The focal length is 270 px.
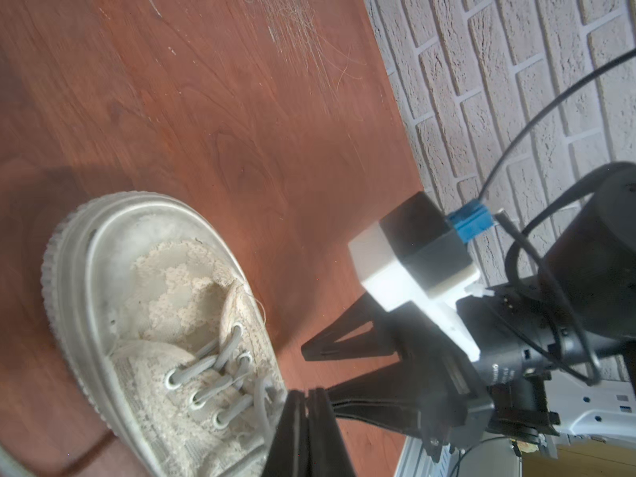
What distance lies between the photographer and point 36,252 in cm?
13.1

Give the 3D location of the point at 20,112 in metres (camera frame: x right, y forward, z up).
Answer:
(-0.159, 0.138, 0.063)

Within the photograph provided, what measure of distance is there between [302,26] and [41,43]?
0.301 metres

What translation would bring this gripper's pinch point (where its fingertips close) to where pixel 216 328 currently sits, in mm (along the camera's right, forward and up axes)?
(-55, 54, 5)

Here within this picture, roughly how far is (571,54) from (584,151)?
148 millimetres

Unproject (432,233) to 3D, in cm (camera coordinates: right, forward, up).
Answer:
(4.9, 11.8, 0.2)

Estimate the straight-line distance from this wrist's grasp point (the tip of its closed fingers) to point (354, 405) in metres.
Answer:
0.108

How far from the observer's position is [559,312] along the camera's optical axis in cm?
17.0

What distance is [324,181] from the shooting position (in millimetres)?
329

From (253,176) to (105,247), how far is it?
0.145 metres

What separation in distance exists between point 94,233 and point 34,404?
8.3 cm

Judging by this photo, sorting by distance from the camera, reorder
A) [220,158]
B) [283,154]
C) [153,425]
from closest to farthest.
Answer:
[153,425], [220,158], [283,154]

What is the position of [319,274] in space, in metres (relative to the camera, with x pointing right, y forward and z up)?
(0.001, 0.289, -0.037)

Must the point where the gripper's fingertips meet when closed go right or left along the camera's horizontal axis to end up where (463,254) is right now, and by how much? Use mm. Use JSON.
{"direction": "right", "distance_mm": 68}

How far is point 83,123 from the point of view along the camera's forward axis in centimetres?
15.8

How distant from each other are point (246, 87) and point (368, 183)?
0.218 m

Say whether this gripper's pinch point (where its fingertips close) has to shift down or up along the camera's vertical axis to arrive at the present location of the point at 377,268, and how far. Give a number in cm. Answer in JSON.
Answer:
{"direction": "up", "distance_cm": 4.0}

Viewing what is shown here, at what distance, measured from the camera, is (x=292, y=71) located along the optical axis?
32.5 centimetres

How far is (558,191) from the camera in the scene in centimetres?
51.4

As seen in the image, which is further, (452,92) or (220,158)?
(452,92)

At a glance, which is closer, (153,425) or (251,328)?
(153,425)

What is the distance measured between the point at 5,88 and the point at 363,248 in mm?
202

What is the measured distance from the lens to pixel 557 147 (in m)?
0.495

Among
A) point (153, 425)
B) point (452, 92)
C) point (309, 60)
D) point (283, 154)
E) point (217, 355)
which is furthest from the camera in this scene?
point (452, 92)

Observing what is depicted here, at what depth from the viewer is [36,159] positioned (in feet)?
0.455

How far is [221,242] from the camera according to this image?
16.8 cm

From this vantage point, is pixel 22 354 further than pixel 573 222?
No
